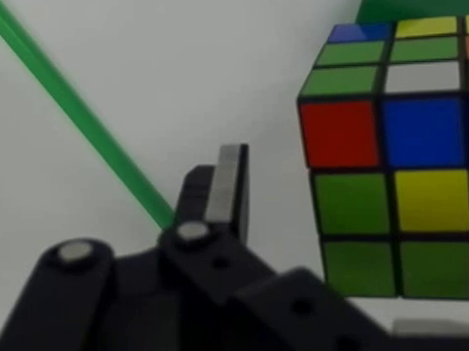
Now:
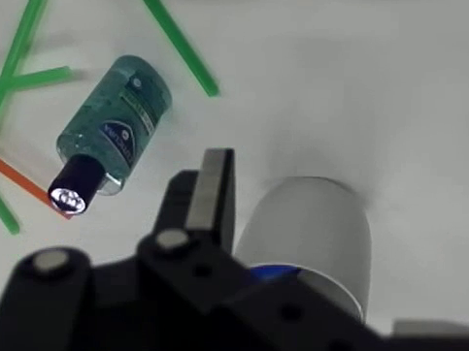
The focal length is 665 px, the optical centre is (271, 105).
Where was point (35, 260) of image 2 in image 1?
on the gripper
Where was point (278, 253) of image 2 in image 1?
out of view
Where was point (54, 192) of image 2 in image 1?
out of view
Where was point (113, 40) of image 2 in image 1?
hidden
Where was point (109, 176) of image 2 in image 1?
out of view
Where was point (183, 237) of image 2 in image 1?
on the gripper
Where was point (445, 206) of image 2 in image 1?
out of view
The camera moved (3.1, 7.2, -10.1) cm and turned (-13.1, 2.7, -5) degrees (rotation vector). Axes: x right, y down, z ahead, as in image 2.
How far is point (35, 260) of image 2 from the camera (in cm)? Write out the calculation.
Match in image 1: it moves with the camera, so can't triangulate
Depth by eye ~ 10.9 cm
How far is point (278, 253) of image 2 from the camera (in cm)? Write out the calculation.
Match in image 1: out of view, so can't triangulate
Depth by eye ~ 40.4 cm
